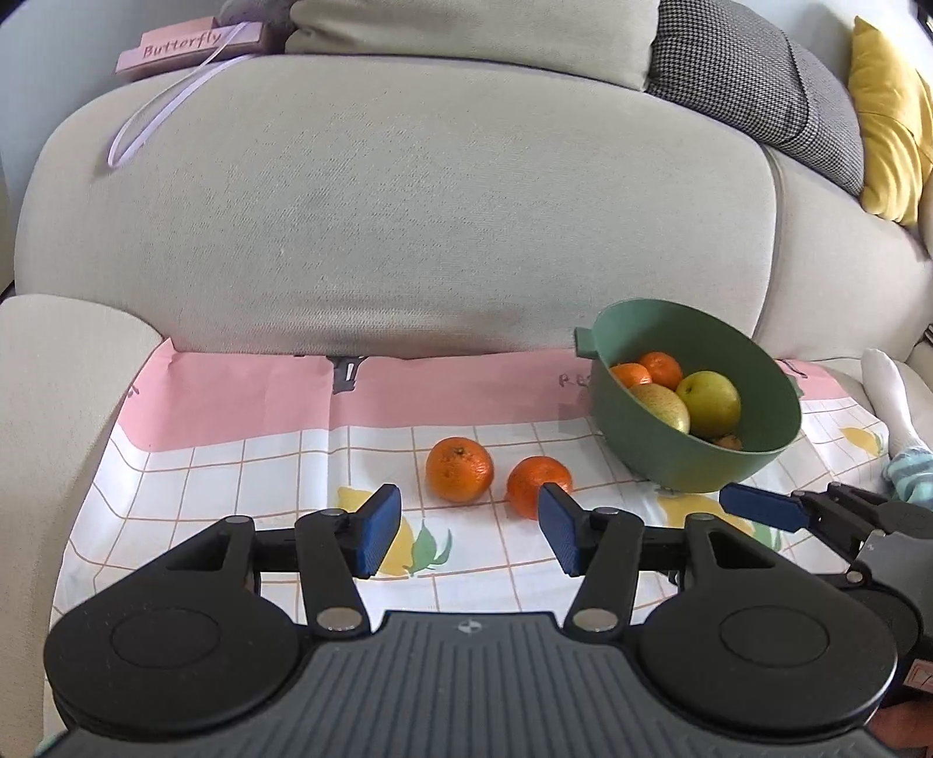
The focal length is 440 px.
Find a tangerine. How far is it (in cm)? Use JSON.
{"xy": [458, 469], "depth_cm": 27.8}
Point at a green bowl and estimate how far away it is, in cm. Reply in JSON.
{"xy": [675, 459], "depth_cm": 27.2}
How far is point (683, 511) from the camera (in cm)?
30.3
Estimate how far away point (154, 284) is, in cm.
34.9
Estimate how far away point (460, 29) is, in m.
0.325
